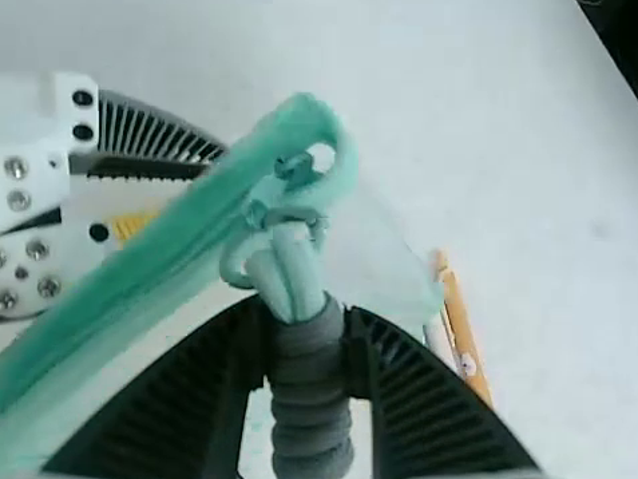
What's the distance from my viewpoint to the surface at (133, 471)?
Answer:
It's 3.3 inches away.
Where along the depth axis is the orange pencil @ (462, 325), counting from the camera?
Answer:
It's roughly 14.8 inches from the lens.
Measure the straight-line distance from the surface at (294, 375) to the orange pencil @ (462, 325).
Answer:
Approximately 10.6 inches.
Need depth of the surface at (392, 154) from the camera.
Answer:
I'd say 15.8 inches.
